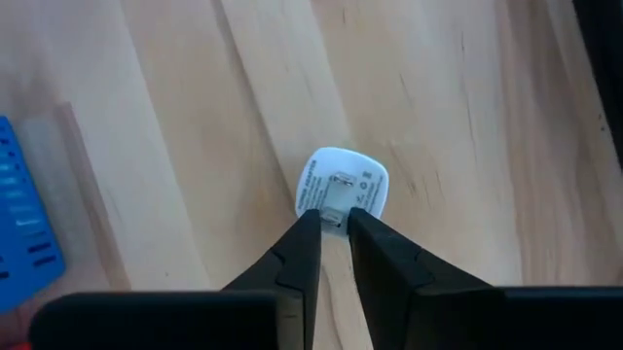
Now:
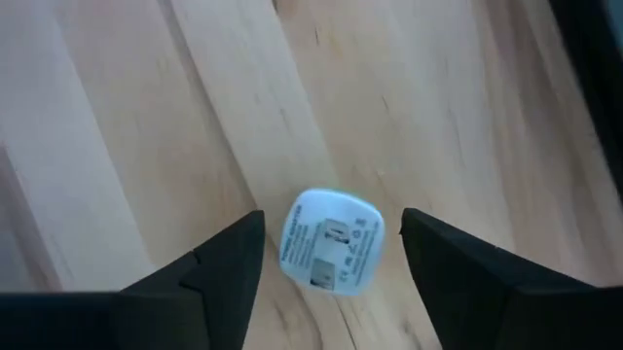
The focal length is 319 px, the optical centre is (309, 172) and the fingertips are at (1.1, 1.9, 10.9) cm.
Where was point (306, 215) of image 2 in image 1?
[320, 169]
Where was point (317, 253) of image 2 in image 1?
[329, 202]
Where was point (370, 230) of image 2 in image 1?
[375, 183]
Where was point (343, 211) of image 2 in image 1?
[352, 165]
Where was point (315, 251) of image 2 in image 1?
[327, 200]
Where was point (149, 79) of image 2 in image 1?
[193, 49]
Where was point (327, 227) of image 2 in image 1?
[338, 178]
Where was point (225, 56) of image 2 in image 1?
[260, 31]
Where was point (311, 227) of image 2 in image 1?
[324, 179]
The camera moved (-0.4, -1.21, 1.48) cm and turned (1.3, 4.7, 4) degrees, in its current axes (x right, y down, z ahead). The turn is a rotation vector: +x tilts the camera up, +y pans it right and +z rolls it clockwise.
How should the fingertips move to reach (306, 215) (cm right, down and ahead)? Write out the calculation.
Same point in image 1: (320, 169)
Lens distortion: small
Without the rotation = (320, 169) rotated by (-1.3, -4.7, -4) degrees = (294, 176)
Disparity in y = 176 - 215 = -39 px
Pixels from centre = 176 - 172 = 4 px
Depth = (focal length * move down - pixels from centre * move ahead) / disparity = (319 * (-1.21) - 4 * 1.48) / (-39) = (-385.99 - 5.92) / (-39) = -391.91 / (-39) = 10.0 cm
Right of the camera = (x - centre x) * depth / focal length = (306 - 309) * 10.0 / 319 = -0.1 cm
Down from the camera = (y - centre y) * depth / focal length = (215 - 172) * 10.0 / 319 = 1.3 cm
From the fingertips = (right, down, depth) - fingertips = (-0.1, 1.3, 10.0) - (1.1, 1.9, 10.9) = (-1.2, -0.6, -0.9) cm
Would closing now pinch that exact spot? yes
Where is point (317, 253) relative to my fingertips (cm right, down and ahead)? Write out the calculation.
Same point in image 1: (329, 202)
Lens distortion: small
Without the rotation = (329, 202) rotated by (-1.3, -4.7, -4) degrees = (305, 209)
Disparity in y = 209 - 253 = -44 px
Pixels from centre = 209 - 172 = 37 px
Depth = (focal length * move down - pixels from centre * move ahead) / disparity = (319 * (-1.21) - 37 * 1.48) / (-44) = (-385.99 - 54.76) / (-44) = -440.75 / (-44) = 10.0 cm
Right of the camera = (x - centre x) * depth / focal length = (317 - 309) * 10.0 / 319 = 0.3 cm
Down from the camera = (y - centre y) * depth / focal length = (253 - 172) * 10.0 / 319 = 2.5 cm
From the fingertips = (right, down, depth) - fingertips = (0.3, 2.5, 10.0) - (1.1, 1.9, 10.9) = (-0.8, 0.6, -0.9) cm
Would closing now pinch that exact spot? yes
